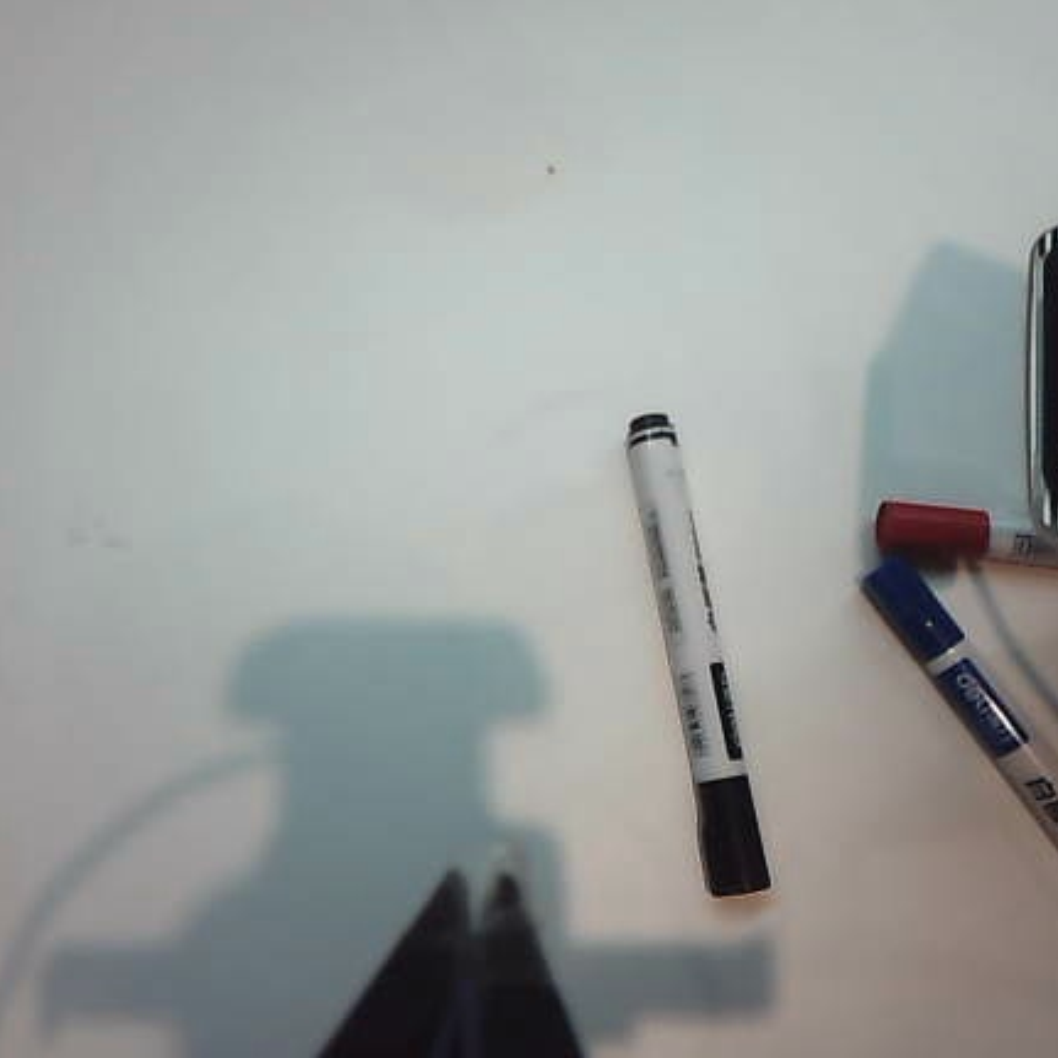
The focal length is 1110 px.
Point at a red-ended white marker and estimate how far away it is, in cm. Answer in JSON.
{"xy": [911, 529], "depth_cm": 34.0}
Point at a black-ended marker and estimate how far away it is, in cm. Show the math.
Position in the image: (725, 811)
Endpoints: (645, 416), (741, 895)
Size in pixels = sqrt((741 - 645)^2 + (895 - 416)^2) = 489 px
True size: about 14.3 cm
Depth = focal length * true size / size in pixels = 1110 * 14.3 / 489 = 32.5 cm
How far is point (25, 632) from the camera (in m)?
0.34
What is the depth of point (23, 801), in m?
0.33
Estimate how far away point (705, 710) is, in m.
0.33
